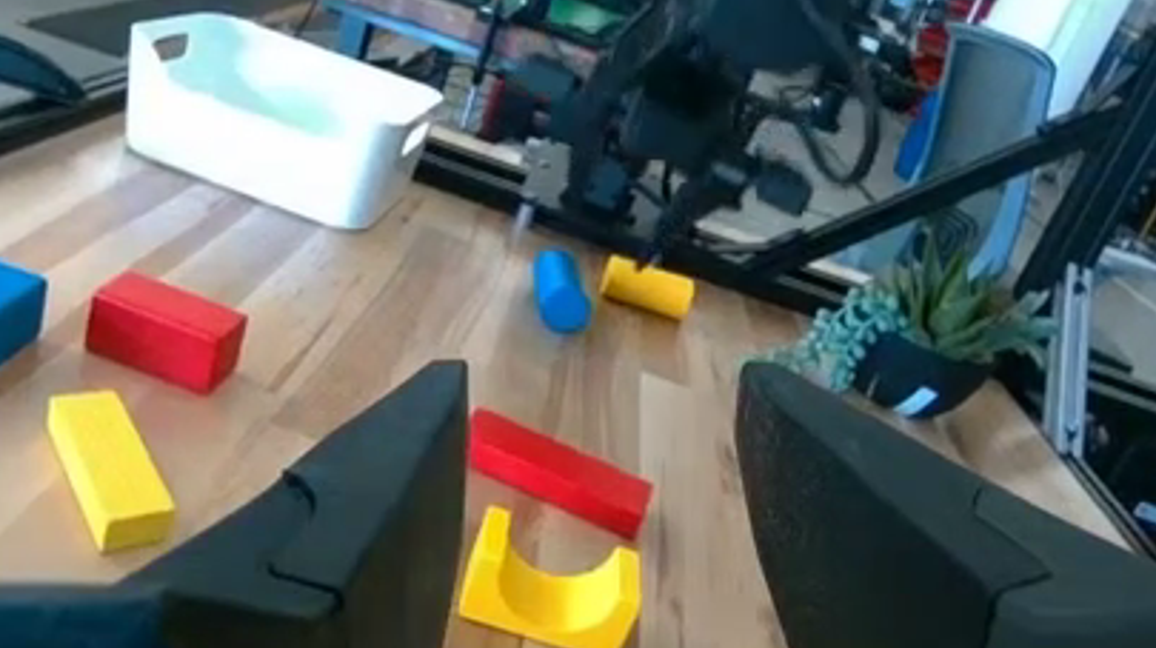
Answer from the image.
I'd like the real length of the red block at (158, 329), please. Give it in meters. 0.066
